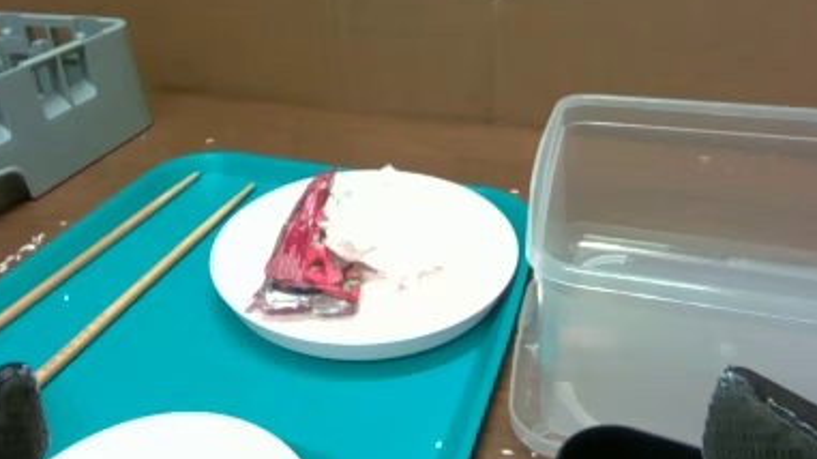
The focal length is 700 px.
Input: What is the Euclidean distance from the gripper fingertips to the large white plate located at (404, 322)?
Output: 11.4 in
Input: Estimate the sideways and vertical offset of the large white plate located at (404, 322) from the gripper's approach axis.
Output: right 0.6 in, down 6.8 in
